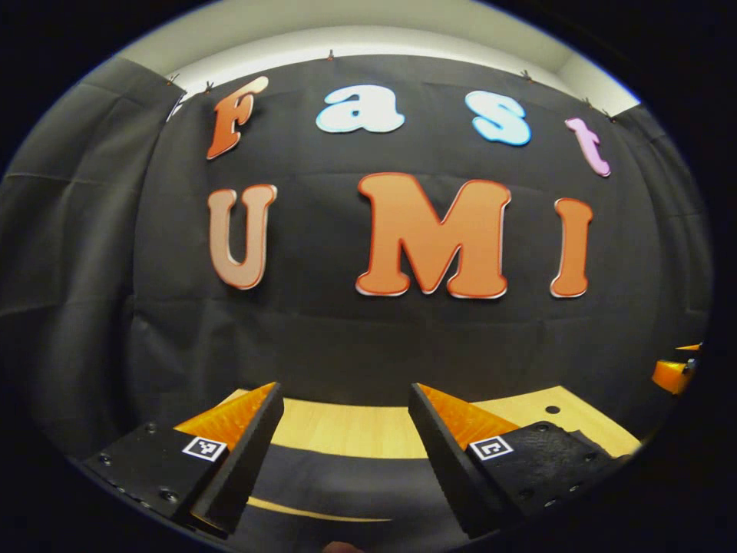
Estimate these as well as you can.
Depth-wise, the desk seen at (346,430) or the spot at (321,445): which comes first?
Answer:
The spot at (321,445).
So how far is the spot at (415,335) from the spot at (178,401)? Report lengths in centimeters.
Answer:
92.3 cm.
